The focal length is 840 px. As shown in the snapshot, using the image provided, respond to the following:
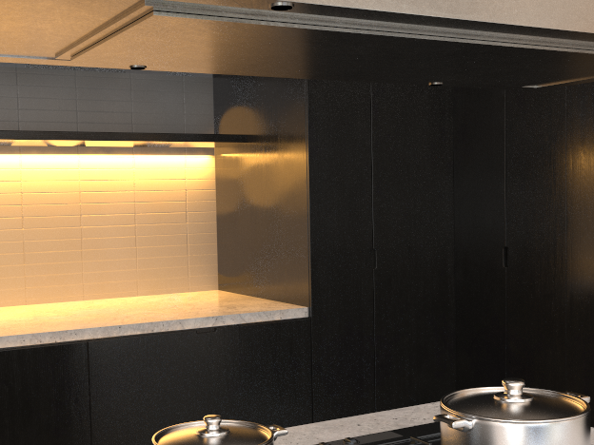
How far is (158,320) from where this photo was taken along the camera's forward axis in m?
3.65

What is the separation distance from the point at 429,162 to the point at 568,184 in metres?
0.77

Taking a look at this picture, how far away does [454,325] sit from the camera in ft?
14.7

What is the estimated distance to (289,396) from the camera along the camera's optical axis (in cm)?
395

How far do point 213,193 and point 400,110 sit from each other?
122cm

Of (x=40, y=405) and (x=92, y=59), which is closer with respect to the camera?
(x=92, y=59)

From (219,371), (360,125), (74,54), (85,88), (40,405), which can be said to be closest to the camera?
(74,54)

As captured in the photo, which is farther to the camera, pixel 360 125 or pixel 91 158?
pixel 91 158

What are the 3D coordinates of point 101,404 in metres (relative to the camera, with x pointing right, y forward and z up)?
(-0.82, 3.48, -0.76)

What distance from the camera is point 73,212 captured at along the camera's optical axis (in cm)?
443

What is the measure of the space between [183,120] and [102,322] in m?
1.53

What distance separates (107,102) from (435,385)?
7.54 ft

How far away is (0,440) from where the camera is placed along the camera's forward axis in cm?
326

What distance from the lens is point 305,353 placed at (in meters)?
3.99

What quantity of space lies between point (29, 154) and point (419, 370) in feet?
7.52

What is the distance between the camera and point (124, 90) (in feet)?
15.0

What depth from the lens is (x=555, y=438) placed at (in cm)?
142

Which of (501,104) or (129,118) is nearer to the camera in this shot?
(501,104)

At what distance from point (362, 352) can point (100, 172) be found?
5.53 feet

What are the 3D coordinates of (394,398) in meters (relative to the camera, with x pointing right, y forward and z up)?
(0.49, 4.27, -0.89)

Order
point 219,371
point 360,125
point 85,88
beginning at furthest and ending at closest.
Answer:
point 85,88
point 360,125
point 219,371

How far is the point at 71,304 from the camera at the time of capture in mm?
4291

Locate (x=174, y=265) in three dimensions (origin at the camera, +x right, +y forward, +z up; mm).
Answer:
(-691, 4733, -245)
